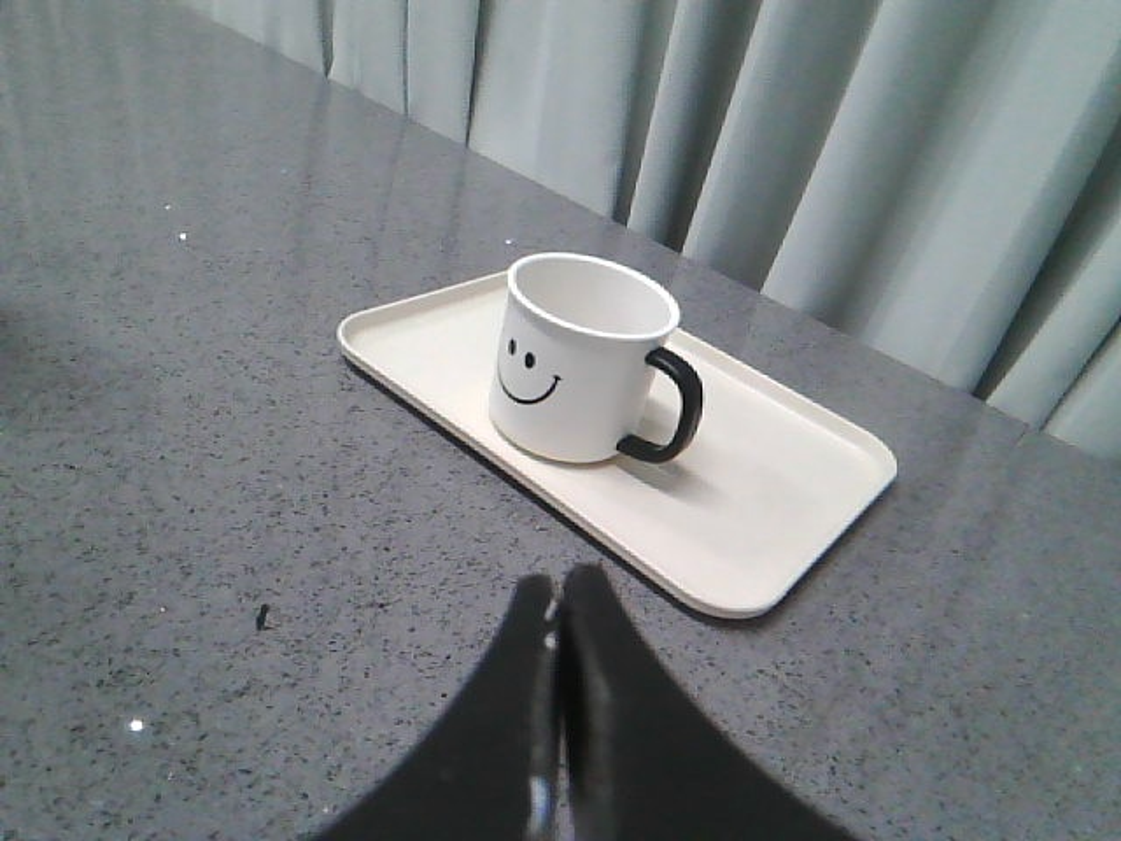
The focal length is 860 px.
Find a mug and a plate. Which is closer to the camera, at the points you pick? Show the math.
Mug: pixel (578, 358), depth ≈ 42.7 cm
Plate: pixel (789, 489), depth ≈ 49.7 cm
Compare the depths: 42.7 < 49.7
Closer: mug
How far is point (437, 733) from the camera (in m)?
0.076
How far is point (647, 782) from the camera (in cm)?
6.7
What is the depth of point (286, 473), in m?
0.424
